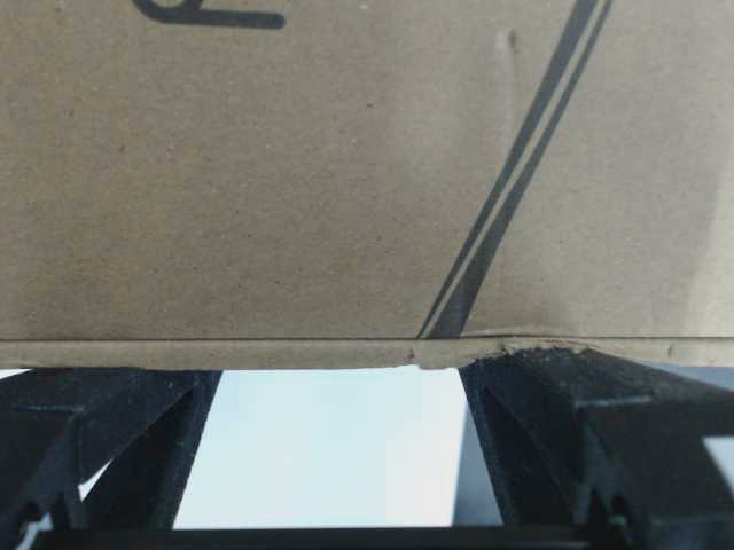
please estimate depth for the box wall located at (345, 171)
About 10.6 cm

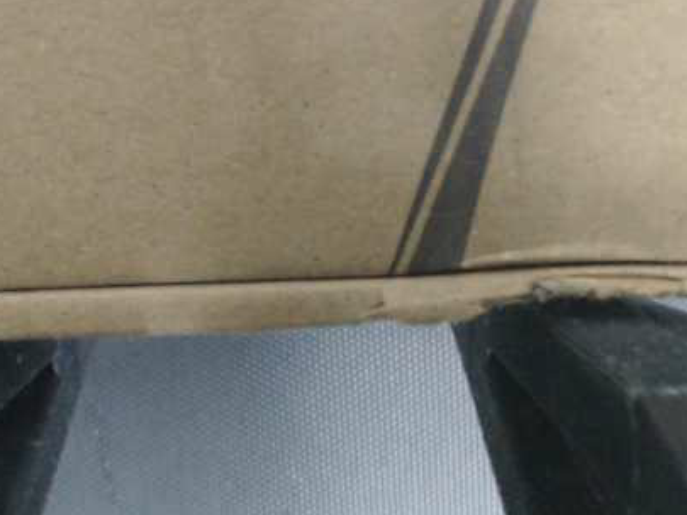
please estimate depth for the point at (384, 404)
About 15.1 cm

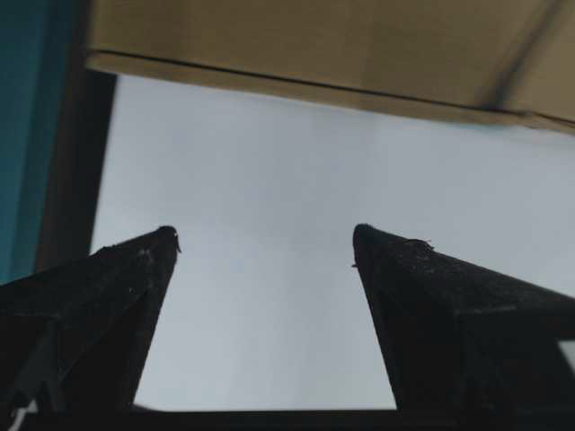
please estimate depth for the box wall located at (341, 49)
About 16.3 cm

